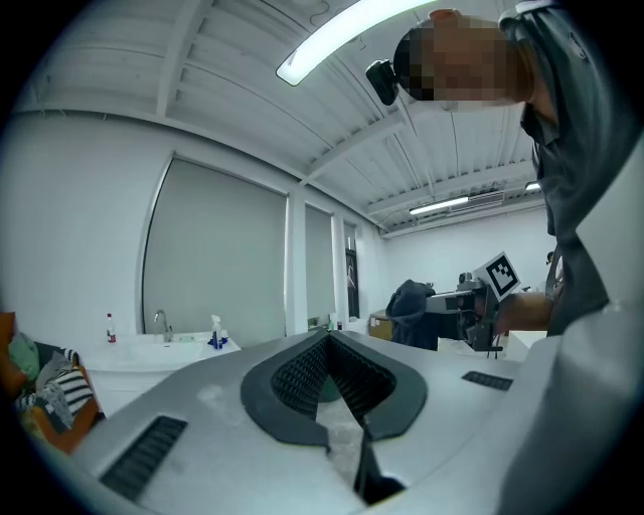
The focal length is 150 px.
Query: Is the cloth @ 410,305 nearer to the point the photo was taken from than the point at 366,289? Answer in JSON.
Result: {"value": true}
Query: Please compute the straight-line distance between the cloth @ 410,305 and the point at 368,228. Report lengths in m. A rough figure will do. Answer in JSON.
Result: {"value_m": 3.5}
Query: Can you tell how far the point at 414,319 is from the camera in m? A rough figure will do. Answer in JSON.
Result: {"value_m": 0.2}
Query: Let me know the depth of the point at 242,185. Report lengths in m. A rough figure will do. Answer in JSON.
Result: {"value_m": 1.6}
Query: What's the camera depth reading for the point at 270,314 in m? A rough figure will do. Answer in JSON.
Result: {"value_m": 1.7}
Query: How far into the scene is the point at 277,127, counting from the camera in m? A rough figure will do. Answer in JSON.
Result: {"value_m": 1.3}
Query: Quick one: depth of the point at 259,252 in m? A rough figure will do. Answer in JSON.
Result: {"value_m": 1.7}
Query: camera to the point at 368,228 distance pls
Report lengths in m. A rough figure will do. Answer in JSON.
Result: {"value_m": 3.6}
